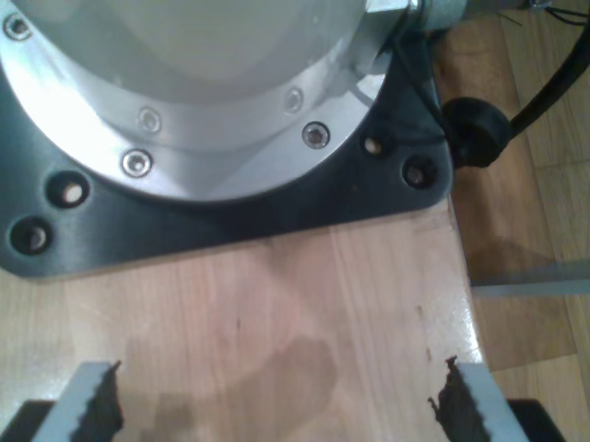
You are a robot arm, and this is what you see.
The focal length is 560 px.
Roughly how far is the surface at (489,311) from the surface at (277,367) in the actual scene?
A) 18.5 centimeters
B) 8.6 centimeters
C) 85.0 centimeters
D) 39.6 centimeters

C

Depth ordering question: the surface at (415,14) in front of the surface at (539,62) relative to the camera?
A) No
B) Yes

B

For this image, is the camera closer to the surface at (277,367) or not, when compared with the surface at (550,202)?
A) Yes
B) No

A

